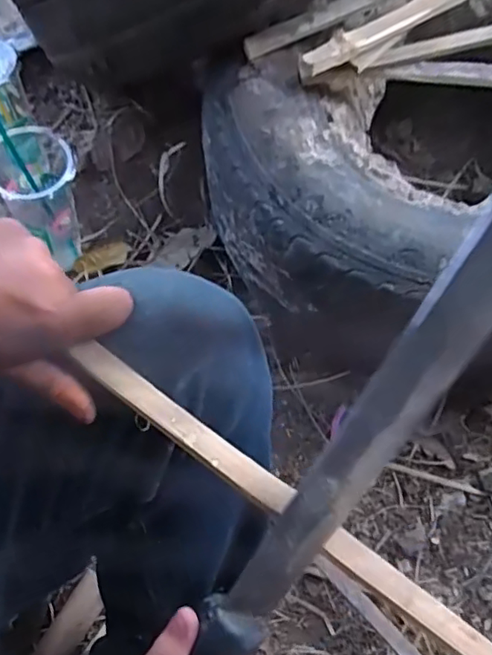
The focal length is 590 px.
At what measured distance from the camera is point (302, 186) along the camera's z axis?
1.998 ft

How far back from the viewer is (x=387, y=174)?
0.69 metres

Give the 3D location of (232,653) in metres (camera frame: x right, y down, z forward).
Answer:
(-0.006, 0.161, 0.256)

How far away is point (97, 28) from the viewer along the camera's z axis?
71.9 cm

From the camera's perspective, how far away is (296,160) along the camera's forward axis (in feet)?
2.04

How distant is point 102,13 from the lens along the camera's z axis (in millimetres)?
702

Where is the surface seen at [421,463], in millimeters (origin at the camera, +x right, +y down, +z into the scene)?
(205, 170, 685)

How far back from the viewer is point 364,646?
1.943 feet

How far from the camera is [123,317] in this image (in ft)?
1.07

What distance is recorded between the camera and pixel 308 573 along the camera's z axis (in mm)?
630

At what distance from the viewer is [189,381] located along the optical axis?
32.4cm

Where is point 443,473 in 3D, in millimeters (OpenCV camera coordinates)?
(229, 180, 676)

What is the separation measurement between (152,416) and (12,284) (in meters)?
0.09
